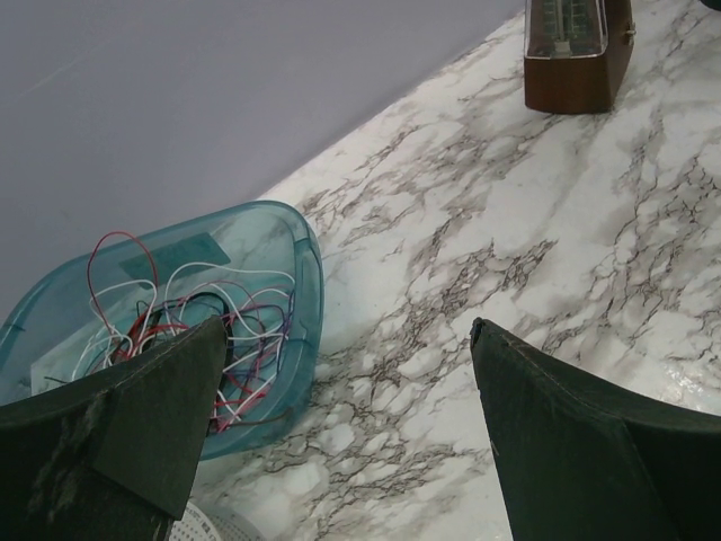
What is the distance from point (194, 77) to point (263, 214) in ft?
0.599

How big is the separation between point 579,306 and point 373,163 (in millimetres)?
305

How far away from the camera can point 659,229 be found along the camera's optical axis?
37.2 centimetres

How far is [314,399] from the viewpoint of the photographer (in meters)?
0.393

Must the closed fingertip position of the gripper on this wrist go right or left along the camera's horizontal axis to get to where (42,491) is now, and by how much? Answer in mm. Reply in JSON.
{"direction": "left", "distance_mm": 43}

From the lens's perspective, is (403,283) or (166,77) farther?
(166,77)

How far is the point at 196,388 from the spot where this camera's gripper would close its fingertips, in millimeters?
49

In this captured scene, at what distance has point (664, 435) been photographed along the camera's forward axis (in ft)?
0.180

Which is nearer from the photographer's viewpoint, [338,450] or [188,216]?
[338,450]

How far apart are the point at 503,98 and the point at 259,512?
518 millimetres

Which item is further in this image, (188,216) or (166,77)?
(188,216)

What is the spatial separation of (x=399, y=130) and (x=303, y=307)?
0.326m

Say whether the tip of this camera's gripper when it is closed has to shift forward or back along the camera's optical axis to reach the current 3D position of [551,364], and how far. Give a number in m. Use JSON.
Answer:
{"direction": "back", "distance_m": 0.046}

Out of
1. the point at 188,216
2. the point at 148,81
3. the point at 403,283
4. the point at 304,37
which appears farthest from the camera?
the point at 188,216

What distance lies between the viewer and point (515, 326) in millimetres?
368

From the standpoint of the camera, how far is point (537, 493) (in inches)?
3.71

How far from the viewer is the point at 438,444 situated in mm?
335

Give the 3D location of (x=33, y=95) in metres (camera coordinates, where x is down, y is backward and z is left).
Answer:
(-0.174, -0.420, 0.318)

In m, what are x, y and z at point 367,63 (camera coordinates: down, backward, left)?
(-0.279, -0.577, -0.006)

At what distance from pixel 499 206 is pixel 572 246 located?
85 mm

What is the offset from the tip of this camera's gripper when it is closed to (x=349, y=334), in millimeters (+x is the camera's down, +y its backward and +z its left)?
(37, -271, 7)

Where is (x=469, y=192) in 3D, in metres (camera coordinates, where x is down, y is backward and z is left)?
(-0.089, -0.471, -0.113)

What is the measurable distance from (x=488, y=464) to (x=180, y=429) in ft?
0.854

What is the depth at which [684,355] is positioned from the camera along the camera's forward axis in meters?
0.311

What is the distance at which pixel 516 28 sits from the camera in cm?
62.0

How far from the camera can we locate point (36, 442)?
2.59 inches

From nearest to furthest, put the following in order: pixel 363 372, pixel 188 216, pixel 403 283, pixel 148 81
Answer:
pixel 363 372, pixel 403 283, pixel 148 81, pixel 188 216
